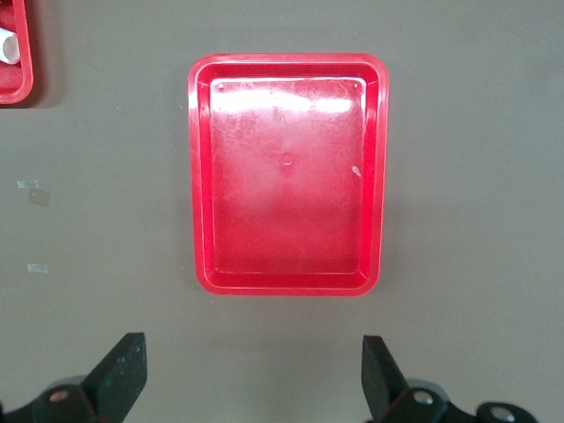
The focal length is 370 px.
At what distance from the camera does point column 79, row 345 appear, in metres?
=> That's 0.594 m.
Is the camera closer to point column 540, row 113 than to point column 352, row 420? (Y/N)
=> Y.
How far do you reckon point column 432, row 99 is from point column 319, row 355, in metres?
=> Just about 0.419 m.
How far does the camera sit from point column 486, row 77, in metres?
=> Close to 0.500 m.
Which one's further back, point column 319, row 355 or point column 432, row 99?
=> It would be point column 319, row 355.
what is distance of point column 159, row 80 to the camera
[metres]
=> That's 0.516 m.
